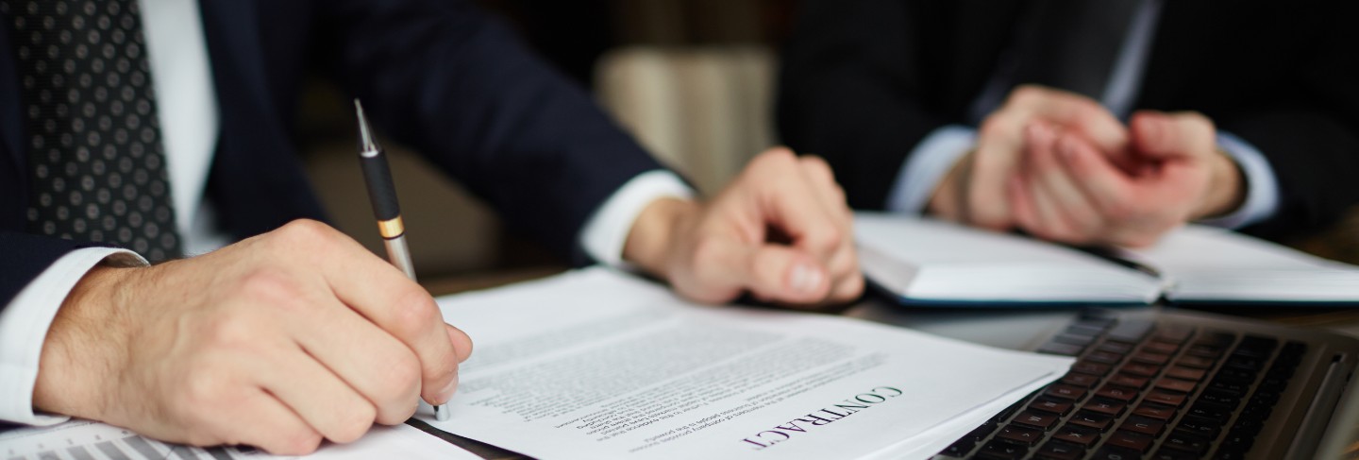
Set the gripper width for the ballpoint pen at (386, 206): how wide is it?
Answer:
1.0 cm
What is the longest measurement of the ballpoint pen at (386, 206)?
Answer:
13.0 cm
